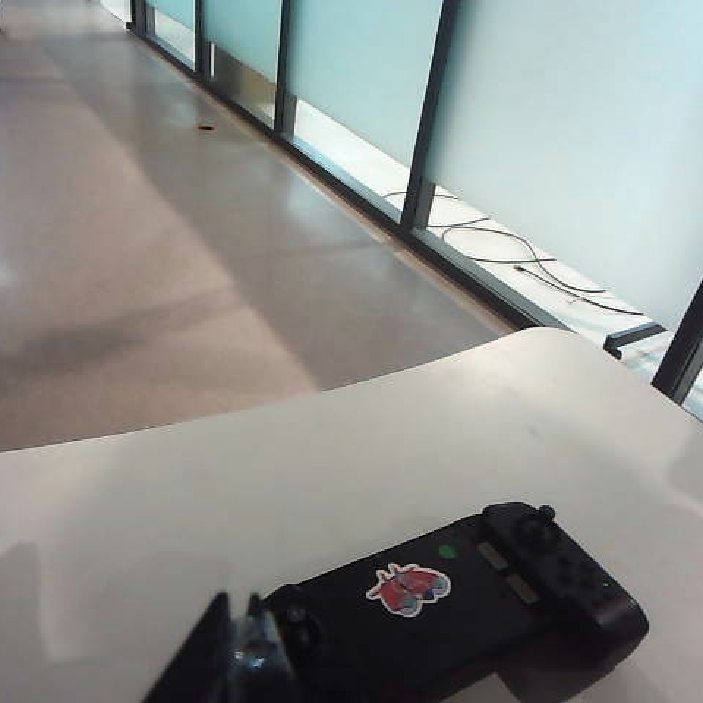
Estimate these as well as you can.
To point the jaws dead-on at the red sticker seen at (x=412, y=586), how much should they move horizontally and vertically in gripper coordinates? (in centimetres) 7.2 cm to the right; 22.4 cm down.
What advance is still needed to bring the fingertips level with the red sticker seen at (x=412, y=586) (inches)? Roughly 8.1 in.
